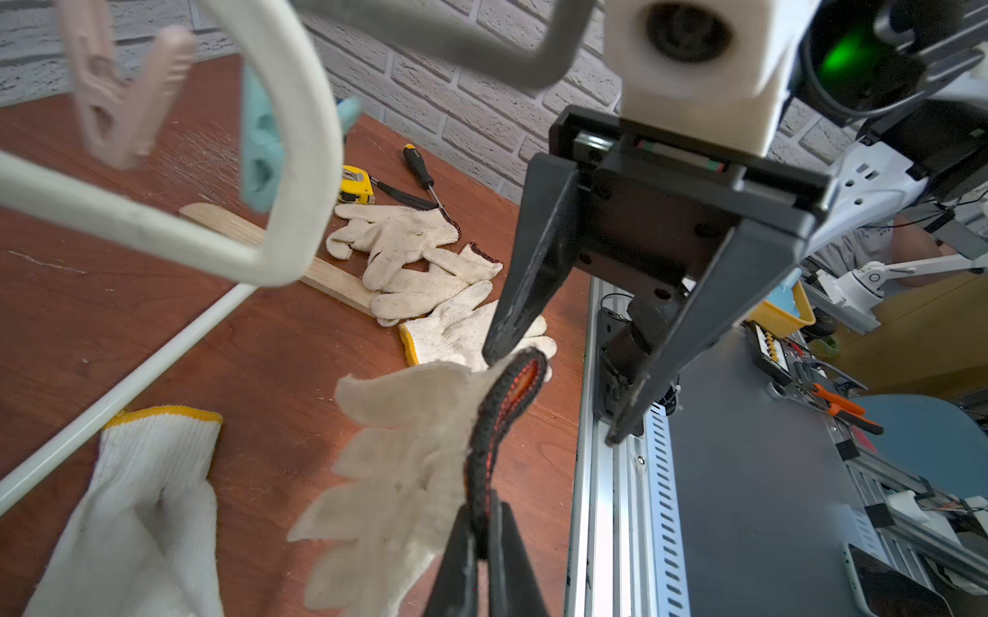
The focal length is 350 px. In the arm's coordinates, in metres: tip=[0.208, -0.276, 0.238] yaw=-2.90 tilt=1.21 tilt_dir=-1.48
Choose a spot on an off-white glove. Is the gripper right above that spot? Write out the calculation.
Off-white glove: pixel (417, 290)
Where the gripper would land: (375, 593)
Offset right in the image ≈ -0.008 m (as if seen from straight overhead; perspective puts the point's pixel right of the landing spot)
Offset up in the image ≈ 0.280 m
Image right, in the arm's axes = (cos(yaw), sin(yaw)) = (cos(-2.90), sin(-2.90)) = (-0.971, -0.239)
Image up, in the arm's axes = (-sin(yaw), cos(yaw)) = (0.239, -0.971)
Move = offset right · image right + offset up · image up = -0.008 · (-0.971, -0.239) + 0.280 · (0.239, -0.971) = (0.075, -0.270) m
Target = tip + move = (0.208, -0.276) + (0.075, -0.270) = (0.283, -0.546) m
Length of the move = √(0.075² + (-0.270)²) = 0.280 m
Lined up (within 0.02 m)? 0.280 ≥ 0.02, so no
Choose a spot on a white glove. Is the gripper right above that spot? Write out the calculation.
White glove: pixel (131, 562)
Where the gripper would land: (375, 593)
Offset right in the image ≈ -0.146 m
Offset up in the image ≈ 0.008 m
Image right, in the arm's axes = (cos(yaw), sin(yaw)) = (cos(-2.90), sin(-2.90)) = (-0.971, -0.239)
Image up, in the arm's axes = (-sin(yaw), cos(yaw)) = (0.239, -0.971)
Move = offset right · image right + offset up · image up = -0.146 · (-0.971, -0.239) + 0.008 · (0.239, -0.971) = (0.144, 0.027) m
Target = tip + move = (0.208, -0.276) + (0.144, 0.027) = (0.352, -0.249) m
Length of the move = √(0.144² + 0.027²) = 0.147 m
Lined up (within 0.02 m)? 0.147 ≥ 0.02, so no
